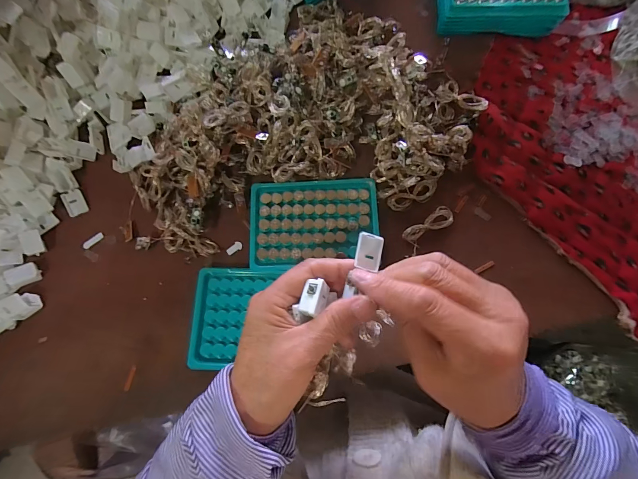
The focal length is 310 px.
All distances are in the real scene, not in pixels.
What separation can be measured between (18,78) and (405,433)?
0.54 metres

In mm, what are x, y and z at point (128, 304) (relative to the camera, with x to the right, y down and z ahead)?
(-202, 69, 334)

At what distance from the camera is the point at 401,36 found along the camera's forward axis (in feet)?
1.06

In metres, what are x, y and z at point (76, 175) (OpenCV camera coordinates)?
(-0.283, -0.074, 0.367)

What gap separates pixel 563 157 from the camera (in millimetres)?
336

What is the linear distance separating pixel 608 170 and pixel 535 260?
128 millimetres

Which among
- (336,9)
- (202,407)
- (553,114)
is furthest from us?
(336,9)

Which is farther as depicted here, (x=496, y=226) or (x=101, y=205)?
(x=101, y=205)

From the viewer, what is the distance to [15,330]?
32.8cm

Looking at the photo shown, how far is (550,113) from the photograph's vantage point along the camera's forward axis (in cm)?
34.6

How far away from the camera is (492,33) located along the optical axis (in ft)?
1.21

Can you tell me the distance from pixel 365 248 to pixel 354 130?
0.578 ft

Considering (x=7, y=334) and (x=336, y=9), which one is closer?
(x=7, y=334)

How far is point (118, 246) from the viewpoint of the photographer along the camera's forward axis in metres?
0.35

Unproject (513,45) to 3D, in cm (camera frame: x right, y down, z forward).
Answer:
(22.9, -22.9, 37.1)

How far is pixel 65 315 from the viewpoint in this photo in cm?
33.2

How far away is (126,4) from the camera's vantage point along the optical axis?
0.37 m

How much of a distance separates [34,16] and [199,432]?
1.505 ft

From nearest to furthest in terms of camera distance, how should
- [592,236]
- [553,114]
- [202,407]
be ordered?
[202,407]
[592,236]
[553,114]

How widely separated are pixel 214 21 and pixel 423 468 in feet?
1.69

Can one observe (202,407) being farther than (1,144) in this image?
No

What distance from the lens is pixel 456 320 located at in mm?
173

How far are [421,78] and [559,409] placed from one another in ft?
1.05
